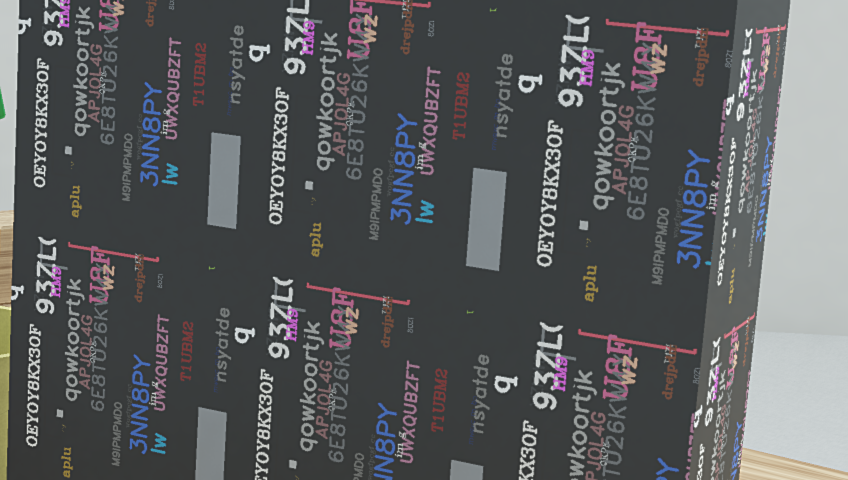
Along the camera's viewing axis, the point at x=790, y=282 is 3.772m out.
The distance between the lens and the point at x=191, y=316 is 0.512m.
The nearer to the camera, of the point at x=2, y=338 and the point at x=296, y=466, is the point at x=296, y=466.
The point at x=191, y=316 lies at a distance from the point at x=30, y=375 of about 0.062m.
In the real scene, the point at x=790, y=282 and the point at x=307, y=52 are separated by 3.391m, point to point.
